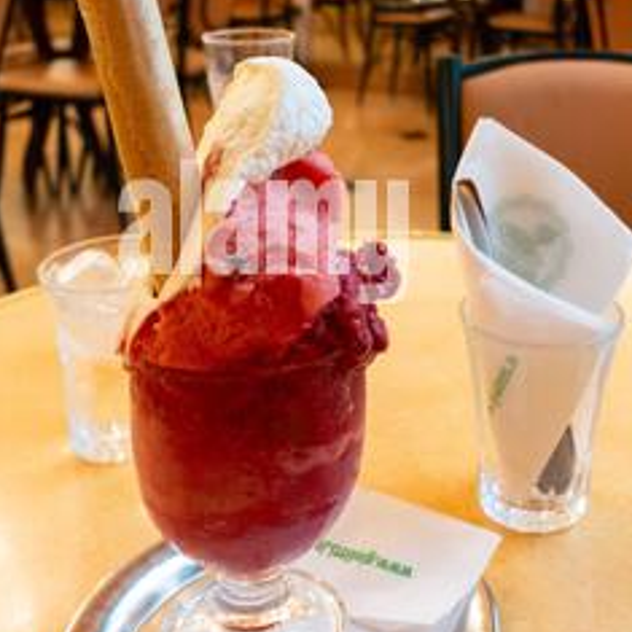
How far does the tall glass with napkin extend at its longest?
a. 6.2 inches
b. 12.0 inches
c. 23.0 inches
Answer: a
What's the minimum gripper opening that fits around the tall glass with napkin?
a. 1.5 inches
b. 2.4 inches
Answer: b
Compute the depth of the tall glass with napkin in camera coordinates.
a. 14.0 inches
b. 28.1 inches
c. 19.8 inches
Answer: b
